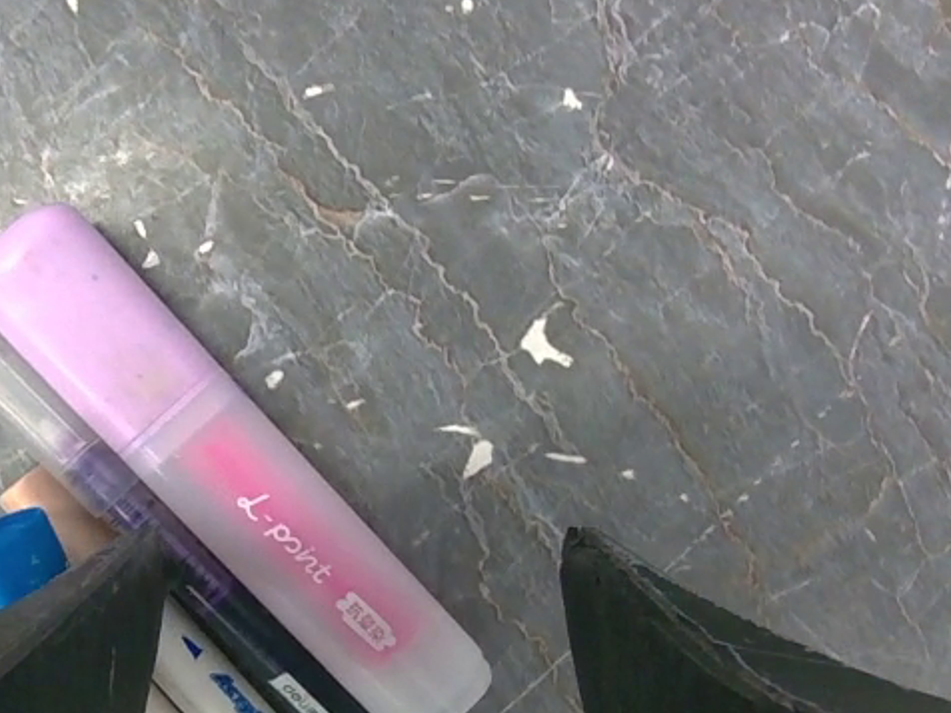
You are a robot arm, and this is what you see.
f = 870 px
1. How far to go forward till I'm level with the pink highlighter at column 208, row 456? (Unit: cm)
1.1 centimetres
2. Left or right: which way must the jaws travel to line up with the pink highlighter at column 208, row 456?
Left
